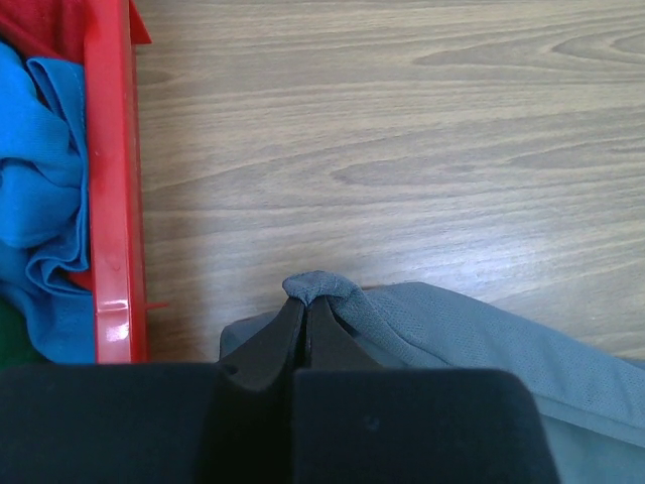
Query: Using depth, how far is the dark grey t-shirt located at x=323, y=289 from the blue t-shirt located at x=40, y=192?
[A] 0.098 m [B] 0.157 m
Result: [A]
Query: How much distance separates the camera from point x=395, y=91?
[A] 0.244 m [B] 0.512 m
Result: [A]
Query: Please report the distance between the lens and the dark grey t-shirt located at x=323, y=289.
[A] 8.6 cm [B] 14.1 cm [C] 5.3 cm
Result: [B]
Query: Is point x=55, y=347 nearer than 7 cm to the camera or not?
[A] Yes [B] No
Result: [B]
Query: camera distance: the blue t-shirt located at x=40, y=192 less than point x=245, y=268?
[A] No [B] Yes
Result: [B]
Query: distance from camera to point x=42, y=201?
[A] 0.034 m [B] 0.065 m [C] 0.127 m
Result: [C]
